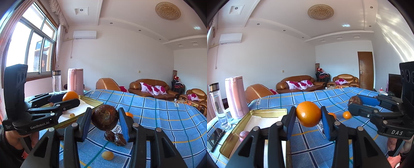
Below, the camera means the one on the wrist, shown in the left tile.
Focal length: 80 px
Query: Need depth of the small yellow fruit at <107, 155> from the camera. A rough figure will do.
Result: 14 cm
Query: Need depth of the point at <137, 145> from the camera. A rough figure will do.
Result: 5 cm
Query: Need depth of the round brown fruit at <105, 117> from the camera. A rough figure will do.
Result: 11 cm
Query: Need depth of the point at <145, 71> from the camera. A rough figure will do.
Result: 284 cm
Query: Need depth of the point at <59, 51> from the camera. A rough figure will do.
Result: 195 cm
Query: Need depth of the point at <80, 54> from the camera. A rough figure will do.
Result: 240 cm
